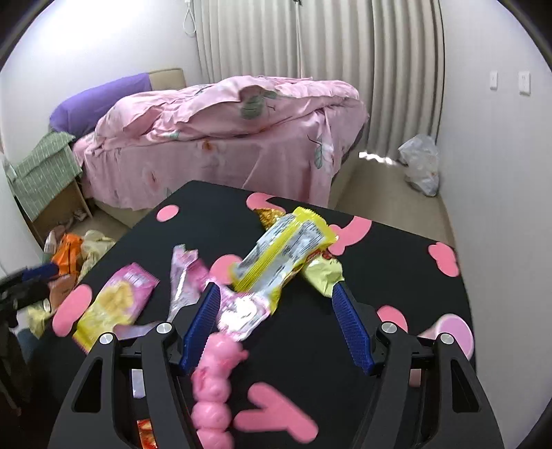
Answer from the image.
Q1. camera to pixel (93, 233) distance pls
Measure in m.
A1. 0.330 m or so.

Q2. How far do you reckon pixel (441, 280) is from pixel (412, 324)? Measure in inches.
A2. Roughly 4.0 in in a straight line.

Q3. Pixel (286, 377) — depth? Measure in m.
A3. Around 0.160 m.

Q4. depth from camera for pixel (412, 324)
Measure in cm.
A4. The depth is 19.4 cm.

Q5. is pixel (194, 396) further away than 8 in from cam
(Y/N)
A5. N

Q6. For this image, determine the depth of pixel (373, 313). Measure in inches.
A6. It's about 3.3 in away.

